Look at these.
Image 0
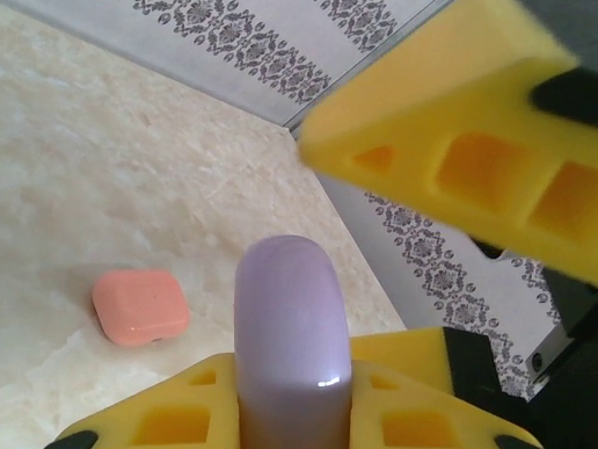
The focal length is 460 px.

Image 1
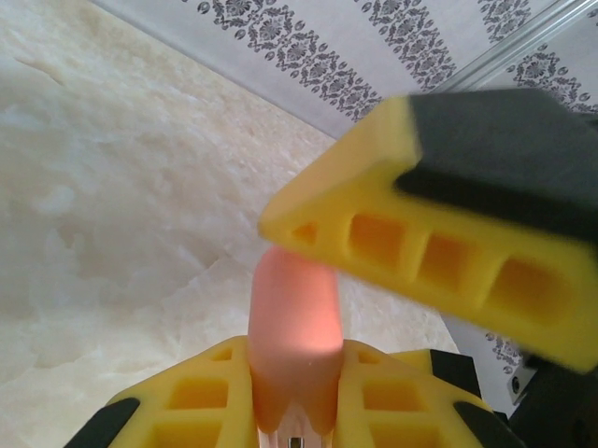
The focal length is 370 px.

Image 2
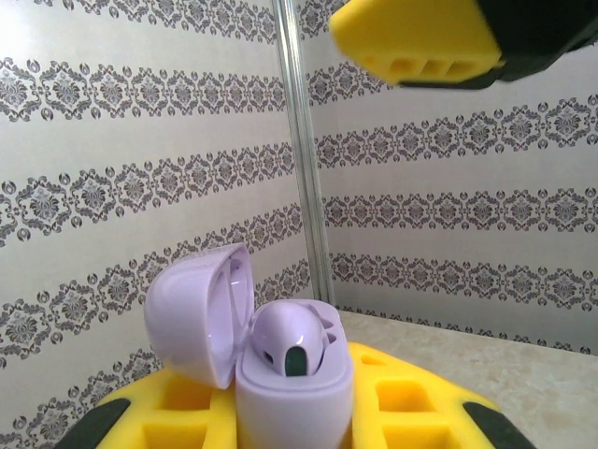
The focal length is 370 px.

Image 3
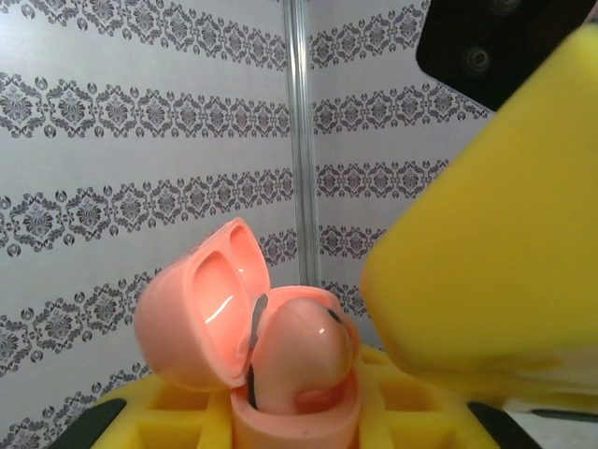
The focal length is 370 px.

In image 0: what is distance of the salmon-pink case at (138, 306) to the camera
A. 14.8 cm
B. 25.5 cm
B

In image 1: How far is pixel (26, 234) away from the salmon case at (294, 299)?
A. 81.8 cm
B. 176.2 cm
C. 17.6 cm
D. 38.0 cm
C

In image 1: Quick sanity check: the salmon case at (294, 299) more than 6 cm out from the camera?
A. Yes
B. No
A

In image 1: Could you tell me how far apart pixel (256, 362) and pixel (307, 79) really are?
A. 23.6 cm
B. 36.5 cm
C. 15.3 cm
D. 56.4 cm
D

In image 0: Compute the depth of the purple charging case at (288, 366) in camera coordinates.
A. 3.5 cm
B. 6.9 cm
B

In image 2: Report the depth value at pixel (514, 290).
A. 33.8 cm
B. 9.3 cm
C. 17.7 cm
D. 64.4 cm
D

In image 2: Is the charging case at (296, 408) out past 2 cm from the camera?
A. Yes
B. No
A

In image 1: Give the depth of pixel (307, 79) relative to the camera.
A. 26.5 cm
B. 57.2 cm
B

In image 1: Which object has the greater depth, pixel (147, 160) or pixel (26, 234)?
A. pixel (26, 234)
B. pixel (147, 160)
B

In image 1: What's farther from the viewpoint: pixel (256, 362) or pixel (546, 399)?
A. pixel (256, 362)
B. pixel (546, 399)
B

